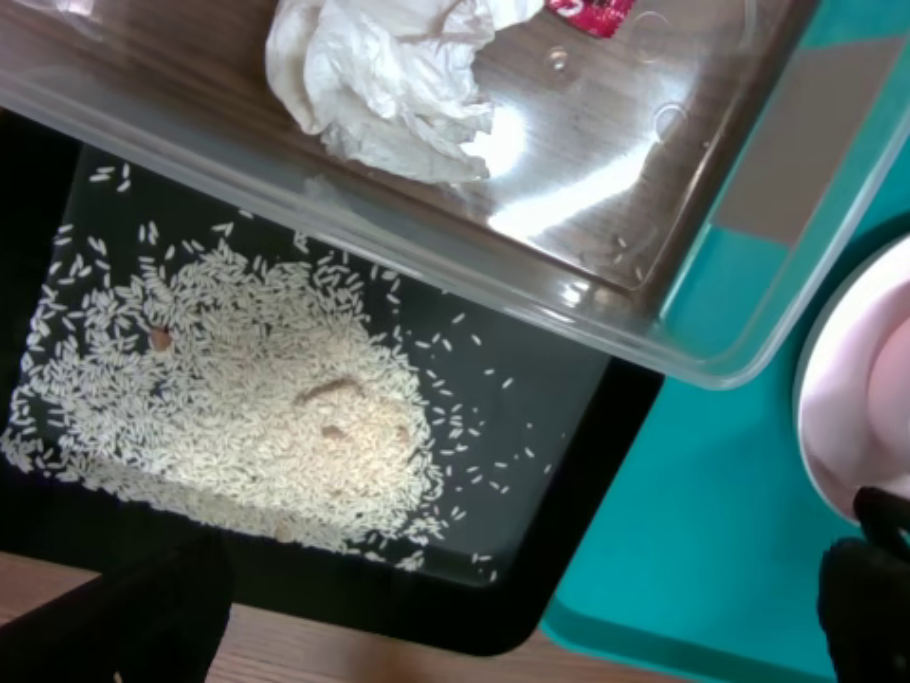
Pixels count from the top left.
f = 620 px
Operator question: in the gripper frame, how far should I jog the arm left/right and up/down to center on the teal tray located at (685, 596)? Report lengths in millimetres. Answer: 94 millimetres to the right, then 228 millimetres down
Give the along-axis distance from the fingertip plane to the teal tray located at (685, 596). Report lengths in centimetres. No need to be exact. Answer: 19 centimetres
